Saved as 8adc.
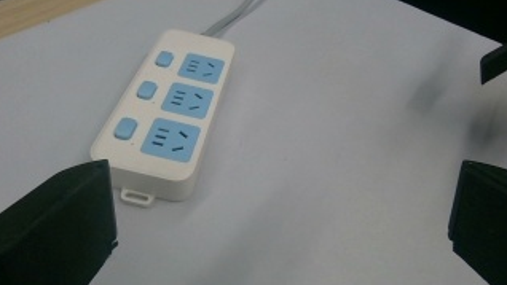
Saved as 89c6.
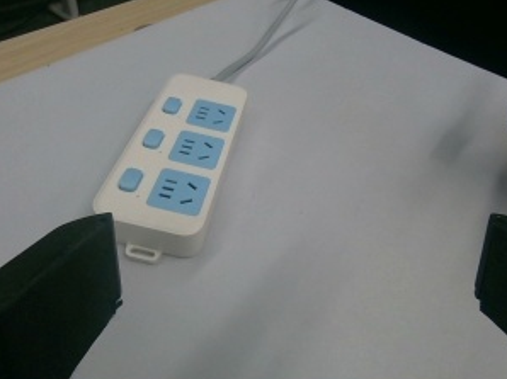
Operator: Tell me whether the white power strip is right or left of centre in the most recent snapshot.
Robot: Left
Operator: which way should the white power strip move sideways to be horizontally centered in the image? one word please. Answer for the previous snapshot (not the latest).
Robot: Right
